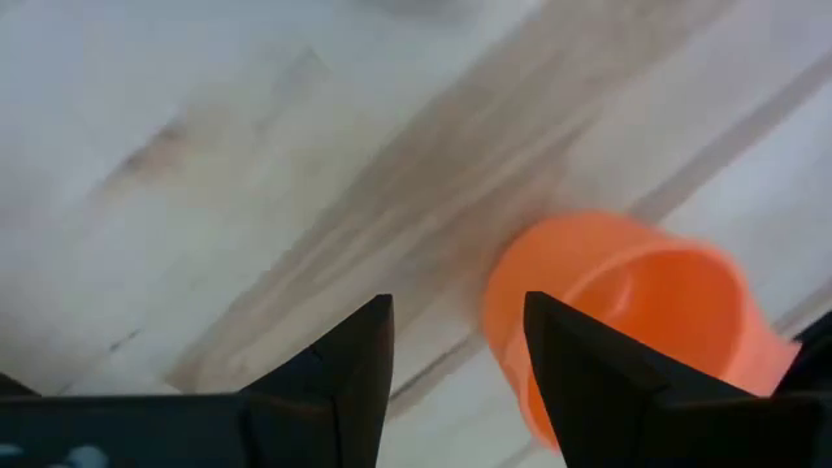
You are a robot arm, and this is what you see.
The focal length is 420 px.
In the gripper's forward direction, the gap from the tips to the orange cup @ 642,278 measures 0.064 metres.
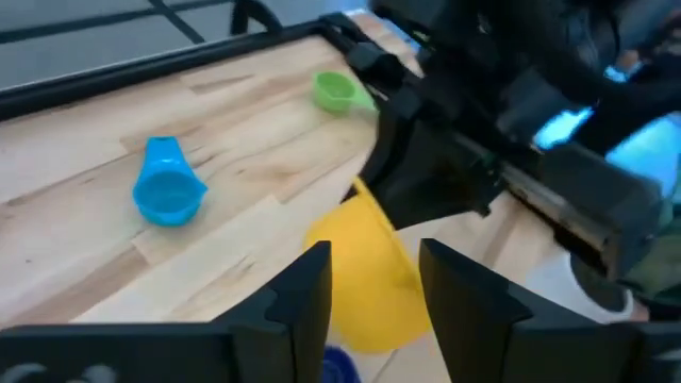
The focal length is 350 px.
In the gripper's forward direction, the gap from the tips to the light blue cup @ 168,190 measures 0.238 metres.
